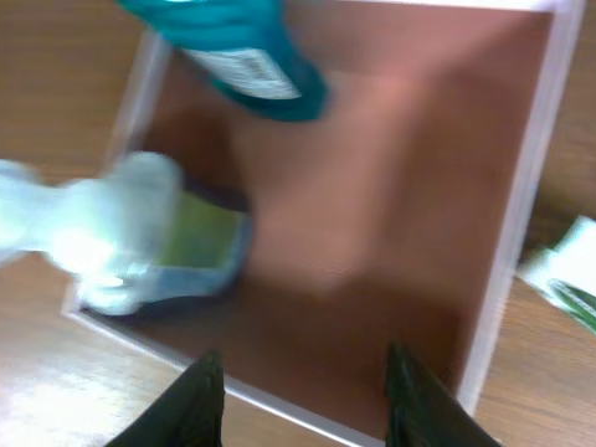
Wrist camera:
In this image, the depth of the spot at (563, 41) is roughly 15.4cm.
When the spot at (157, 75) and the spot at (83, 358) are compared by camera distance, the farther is the spot at (83, 358).
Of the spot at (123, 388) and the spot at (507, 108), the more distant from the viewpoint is the spot at (123, 388).
